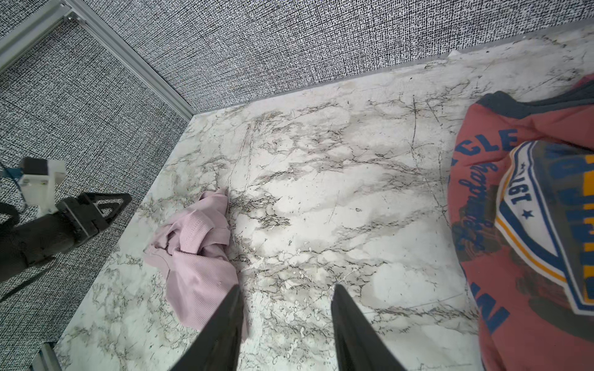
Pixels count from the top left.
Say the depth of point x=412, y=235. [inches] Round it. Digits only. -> 10
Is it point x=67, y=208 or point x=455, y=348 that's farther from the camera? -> point x=67, y=208
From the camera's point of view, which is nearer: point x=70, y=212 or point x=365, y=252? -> point x=365, y=252
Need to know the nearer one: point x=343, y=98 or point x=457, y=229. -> point x=457, y=229
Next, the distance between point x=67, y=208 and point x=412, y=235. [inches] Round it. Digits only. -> 19
